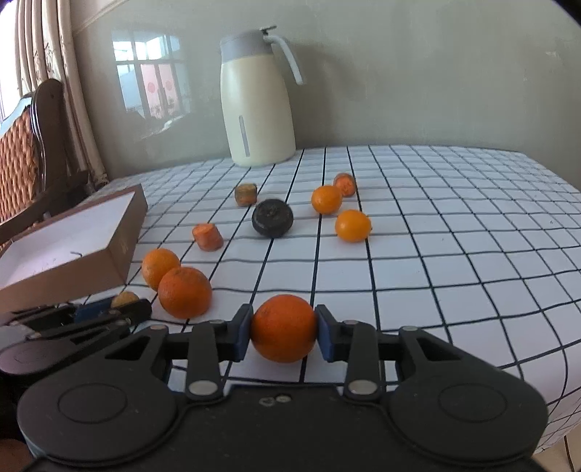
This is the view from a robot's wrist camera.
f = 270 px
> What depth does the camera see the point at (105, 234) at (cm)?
35.1 cm
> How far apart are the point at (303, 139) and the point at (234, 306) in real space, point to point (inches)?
19.1 in
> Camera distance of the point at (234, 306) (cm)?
20.3 cm
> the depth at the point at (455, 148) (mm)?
484 mm
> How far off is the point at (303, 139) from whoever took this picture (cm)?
58.3 cm
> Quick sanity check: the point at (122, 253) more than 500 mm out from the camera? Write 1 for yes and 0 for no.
0
